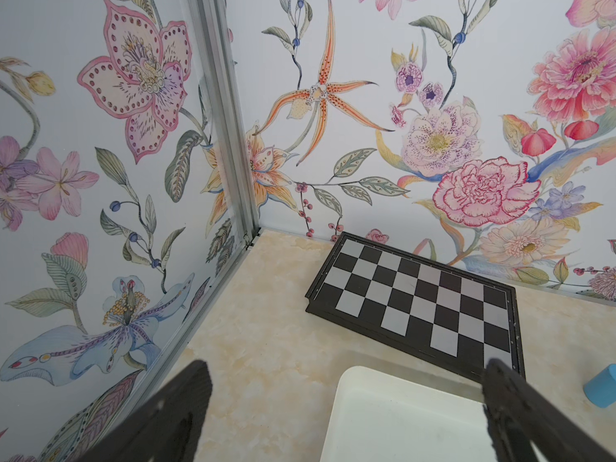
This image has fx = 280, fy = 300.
Q1. If the black-and-grey chequered board at (441, 313) swapped spots with whatever lies at the centre of the frame, would the black-and-grey chequered board at (441, 313) head left or right?
A1. left

Q2. Which direction, left or right, do you sweep the small blue cylinder at (614, 382) to get it farther from the gripper, as the camera sees it?
A2. right

Q3. If the black-and-grey chequered board at (441, 313) were slid sideways to the farther side edge of the photo, which edge would it reach, right or left?
A3. left

